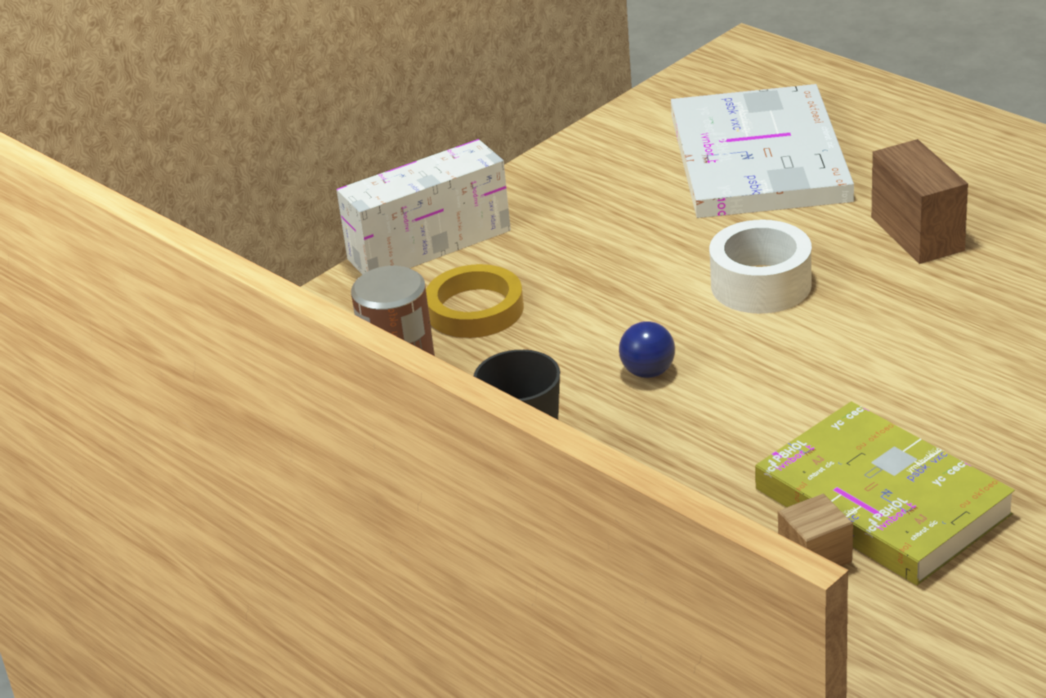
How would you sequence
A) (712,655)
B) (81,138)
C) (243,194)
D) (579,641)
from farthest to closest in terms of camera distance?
(243,194), (81,138), (579,641), (712,655)

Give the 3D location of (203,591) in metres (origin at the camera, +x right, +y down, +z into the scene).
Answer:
(-0.262, 0.199, 1.686)

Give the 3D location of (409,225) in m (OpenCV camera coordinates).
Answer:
(-0.123, -0.134, 2.230)

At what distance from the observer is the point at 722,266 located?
6.972 ft

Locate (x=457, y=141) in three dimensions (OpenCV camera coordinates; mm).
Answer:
(-85, -269, 2671)

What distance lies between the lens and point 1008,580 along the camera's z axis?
70.00 inches

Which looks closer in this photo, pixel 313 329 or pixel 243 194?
pixel 313 329

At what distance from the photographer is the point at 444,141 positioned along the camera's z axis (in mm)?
2652

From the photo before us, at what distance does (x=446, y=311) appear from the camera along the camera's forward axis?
2.142 m

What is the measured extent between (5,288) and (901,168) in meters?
0.976

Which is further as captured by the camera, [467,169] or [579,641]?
[467,169]

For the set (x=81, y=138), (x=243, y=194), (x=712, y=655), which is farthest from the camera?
(x=243, y=194)

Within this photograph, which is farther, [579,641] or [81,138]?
[81,138]

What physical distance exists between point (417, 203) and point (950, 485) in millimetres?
683

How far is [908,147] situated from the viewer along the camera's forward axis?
2.216 m

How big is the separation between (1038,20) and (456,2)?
5.720ft

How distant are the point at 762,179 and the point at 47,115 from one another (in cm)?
78.2

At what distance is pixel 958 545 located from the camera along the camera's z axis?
180.7 centimetres

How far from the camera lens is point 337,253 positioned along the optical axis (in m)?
2.583

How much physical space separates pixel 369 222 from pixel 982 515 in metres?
0.744

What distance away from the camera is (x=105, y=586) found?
1836 millimetres

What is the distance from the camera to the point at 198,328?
1.467m

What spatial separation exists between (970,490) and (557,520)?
27.37 inches
